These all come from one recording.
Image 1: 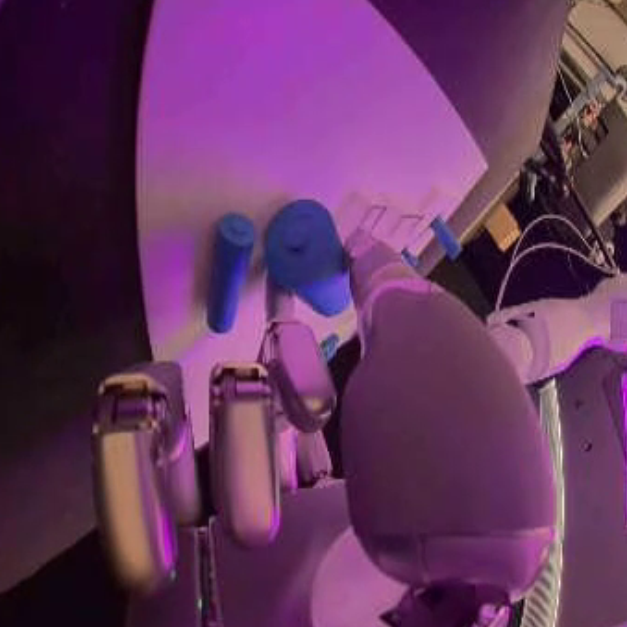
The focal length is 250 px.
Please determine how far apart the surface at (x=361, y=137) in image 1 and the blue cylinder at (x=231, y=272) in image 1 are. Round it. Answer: Approx. 8 centimeters
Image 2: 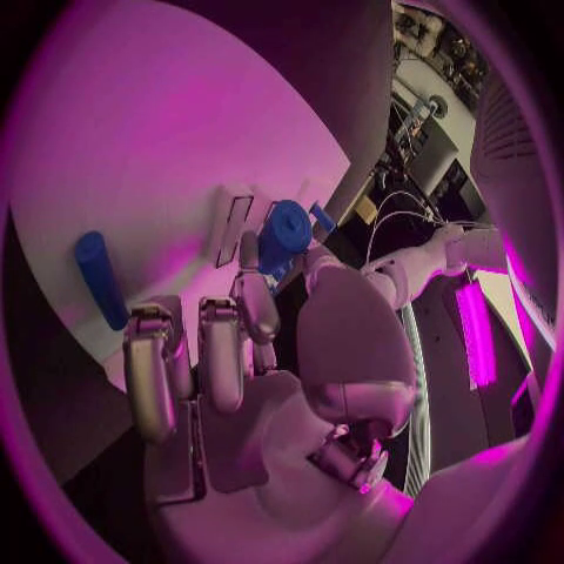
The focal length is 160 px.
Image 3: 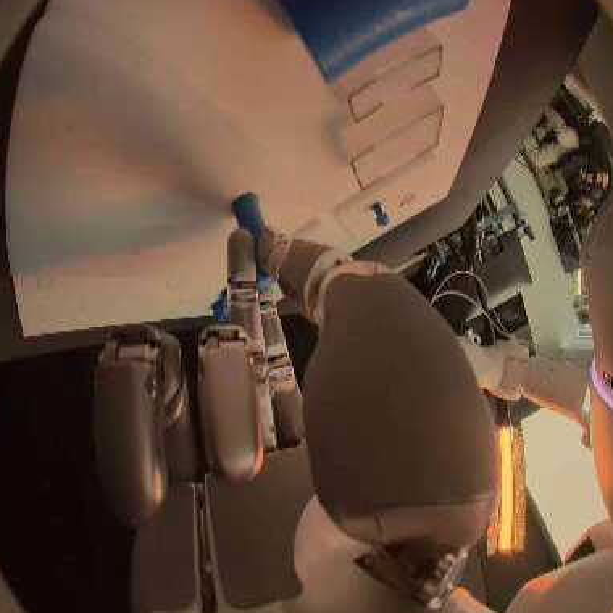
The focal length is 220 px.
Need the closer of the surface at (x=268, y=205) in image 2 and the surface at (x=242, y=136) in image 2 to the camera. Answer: The surface at (x=242, y=136) in image 2
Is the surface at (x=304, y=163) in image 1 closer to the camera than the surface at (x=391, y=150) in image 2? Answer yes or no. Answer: Yes
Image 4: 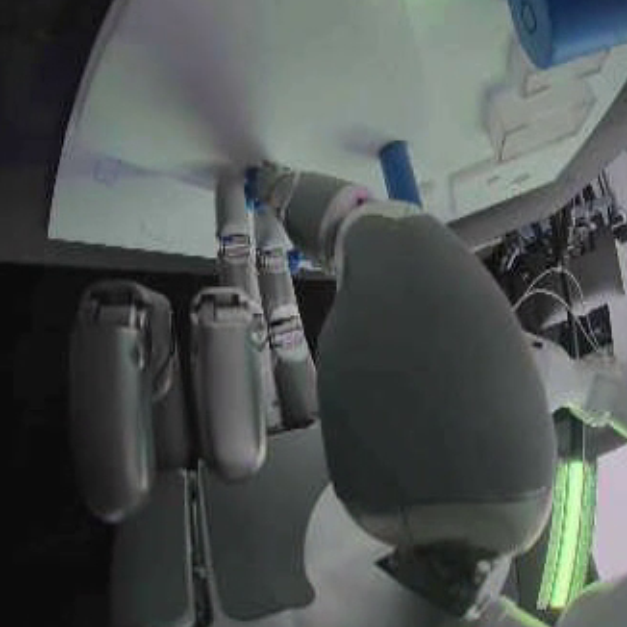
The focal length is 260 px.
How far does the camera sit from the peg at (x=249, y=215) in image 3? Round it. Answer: Approx. 12 centimeters
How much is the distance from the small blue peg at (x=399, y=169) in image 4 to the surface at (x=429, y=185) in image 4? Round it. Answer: Approx. 10 centimeters
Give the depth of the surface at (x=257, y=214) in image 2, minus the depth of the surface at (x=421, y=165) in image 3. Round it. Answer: -6 centimeters
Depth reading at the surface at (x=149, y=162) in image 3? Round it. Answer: Approx. 8 centimeters
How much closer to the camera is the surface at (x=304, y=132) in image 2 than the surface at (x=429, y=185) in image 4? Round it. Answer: 8 centimeters
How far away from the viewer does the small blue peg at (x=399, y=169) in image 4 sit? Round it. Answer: Approx. 12 centimeters
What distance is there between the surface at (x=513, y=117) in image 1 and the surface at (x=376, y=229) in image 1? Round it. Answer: Approx. 25 centimeters
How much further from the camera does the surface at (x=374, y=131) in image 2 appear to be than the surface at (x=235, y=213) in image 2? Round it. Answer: Approx. 15 centimeters
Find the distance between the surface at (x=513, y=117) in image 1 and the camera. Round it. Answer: Approx. 21 centimeters
